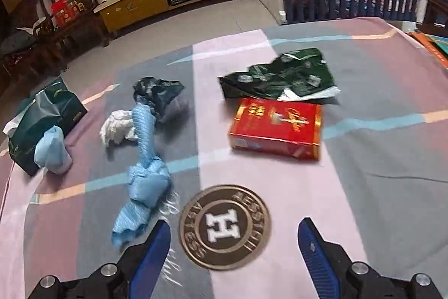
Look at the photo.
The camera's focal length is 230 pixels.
1. Could you estimate how far the red box at (272,126) is from the camera in millimeters? Leave out the unit.
223
2. What's the camera depth reading for the blue cloth at (149,179) in millimeters? Leave out the unit.
203
3. Give an estimate of the overall length of the red box at (272,126). I need it in millimeters. Leave out the unit.
87
4. Kindly provide the distance between the blue cloth at (149,179) and the red box at (272,126). I need it in millimeters. Leave out the unit.
126
